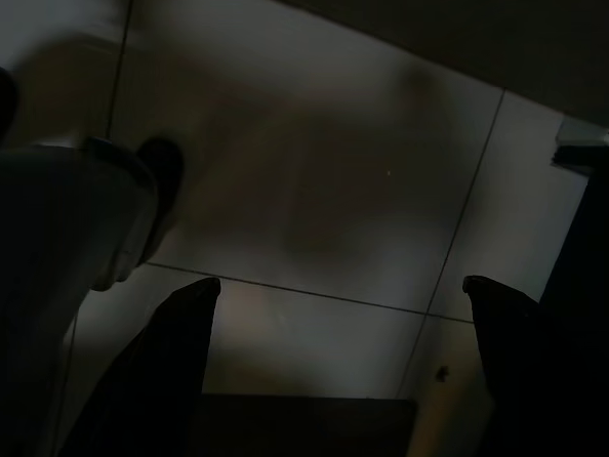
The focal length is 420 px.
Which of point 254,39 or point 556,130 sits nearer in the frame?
point 254,39

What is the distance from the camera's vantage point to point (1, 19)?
0.492m

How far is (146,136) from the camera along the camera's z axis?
0.559m

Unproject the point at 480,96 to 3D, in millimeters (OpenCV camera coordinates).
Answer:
(278, -208, 648)

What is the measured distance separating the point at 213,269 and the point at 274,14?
367 millimetres

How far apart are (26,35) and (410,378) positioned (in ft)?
2.593

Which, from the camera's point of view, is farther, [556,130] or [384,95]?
[556,130]

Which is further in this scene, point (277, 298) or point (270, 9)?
point (277, 298)

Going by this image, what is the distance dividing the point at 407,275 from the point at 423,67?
13.17 inches

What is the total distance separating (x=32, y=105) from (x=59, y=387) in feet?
1.352

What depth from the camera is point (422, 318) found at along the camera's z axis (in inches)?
29.20

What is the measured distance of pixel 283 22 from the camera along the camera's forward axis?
1.792 feet

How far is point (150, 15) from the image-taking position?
20.48 inches

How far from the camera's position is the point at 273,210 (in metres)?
0.629

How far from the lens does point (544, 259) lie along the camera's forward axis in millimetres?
767

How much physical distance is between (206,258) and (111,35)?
31.9cm

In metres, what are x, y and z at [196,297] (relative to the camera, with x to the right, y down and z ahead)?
(-0.025, 0.016, 0.095)

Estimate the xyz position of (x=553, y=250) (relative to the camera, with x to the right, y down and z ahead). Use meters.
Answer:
(0.465, 0.041, 0.765)

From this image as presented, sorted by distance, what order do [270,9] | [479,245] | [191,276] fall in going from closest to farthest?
[270,9]
[191,276]
[479,245]

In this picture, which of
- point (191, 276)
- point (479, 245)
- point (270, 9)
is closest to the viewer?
point (270, 9)

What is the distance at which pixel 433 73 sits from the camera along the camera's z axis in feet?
2.016

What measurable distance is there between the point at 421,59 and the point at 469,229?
29.3cm

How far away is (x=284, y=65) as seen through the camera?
564 millimetres
